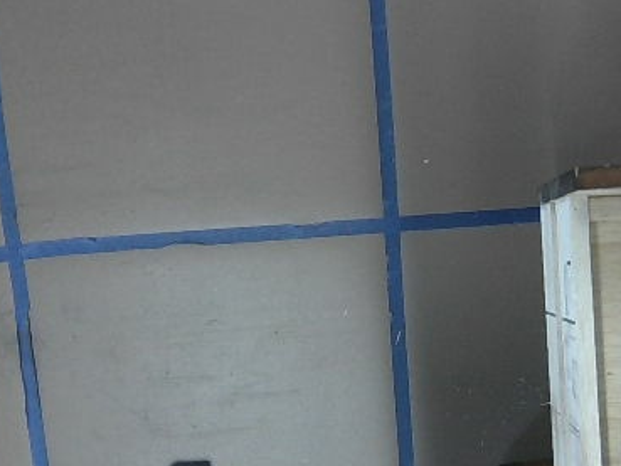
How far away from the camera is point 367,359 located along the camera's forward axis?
0.504 metres

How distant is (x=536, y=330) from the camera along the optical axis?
0.494 m

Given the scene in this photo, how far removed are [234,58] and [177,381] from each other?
0.682 ft

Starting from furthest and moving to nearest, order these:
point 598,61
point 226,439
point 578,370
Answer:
1. point 226,439
2. point 598,61
3. point 578,370

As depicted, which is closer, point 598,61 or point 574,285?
point 574,285

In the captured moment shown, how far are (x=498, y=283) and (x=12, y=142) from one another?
31.7 cm

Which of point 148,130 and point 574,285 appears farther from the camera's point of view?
point 148,130

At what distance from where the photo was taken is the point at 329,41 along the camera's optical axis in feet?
1.613

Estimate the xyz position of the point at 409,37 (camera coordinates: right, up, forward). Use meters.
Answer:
(0.061, 0.120, 0.487)

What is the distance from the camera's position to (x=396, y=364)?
503mm

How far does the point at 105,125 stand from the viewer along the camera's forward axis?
0.507 metres

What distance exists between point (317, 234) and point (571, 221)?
200mm

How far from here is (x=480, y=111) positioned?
487mm

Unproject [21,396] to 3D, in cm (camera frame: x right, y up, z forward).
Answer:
(-18.6, -10.6, 52.5)

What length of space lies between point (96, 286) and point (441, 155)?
0.767 ft

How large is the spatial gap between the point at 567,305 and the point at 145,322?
279 mm

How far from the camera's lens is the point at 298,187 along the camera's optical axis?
500 millimetres

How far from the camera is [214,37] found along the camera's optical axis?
497 millimetres

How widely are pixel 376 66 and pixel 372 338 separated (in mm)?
171

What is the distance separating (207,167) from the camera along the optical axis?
1.653ft

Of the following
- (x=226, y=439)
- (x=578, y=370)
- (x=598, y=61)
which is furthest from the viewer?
(x=226, y=439)

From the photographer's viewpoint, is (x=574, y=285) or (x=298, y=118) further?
(x=298, y=118)

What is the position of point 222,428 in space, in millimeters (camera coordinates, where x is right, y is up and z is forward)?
(-57, -128, 516)
